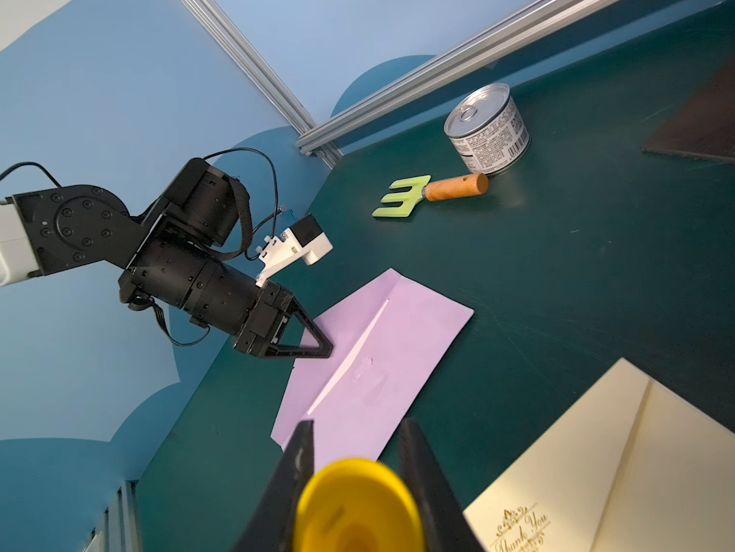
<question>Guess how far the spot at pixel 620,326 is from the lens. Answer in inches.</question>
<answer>approximately 9.0 inches</answer>
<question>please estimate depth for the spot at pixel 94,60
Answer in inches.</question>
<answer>approximately 18.9 inches</answer>
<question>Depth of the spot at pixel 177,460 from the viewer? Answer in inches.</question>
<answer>approximately 19.3 inches</answer>
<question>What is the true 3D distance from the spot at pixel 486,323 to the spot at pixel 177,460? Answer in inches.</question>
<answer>approximately 19.5 inches</answer>
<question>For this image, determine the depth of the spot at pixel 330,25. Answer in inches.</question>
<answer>approximately 21.6 inches</answer>
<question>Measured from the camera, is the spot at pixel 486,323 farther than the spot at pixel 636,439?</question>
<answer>yes</answer>
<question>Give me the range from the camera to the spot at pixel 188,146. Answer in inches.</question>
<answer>approximately 22.6 inches</answer>
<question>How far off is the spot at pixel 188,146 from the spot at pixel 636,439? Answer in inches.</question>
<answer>approximately 27.3 inches</answer>
